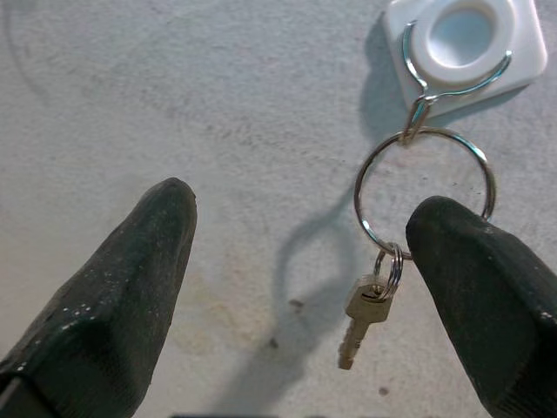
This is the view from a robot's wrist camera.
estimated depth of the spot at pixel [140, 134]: 0.170 meters.
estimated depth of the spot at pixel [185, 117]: 0.159 meters.
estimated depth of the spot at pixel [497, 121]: 0.114 meters.
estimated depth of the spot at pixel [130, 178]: 0.175 meters.
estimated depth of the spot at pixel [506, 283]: 0.063 meters.
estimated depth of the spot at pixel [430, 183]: 0.125 meters.
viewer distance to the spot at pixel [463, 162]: 0.120 meters.
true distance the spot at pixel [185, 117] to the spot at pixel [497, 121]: 0.122 meters.
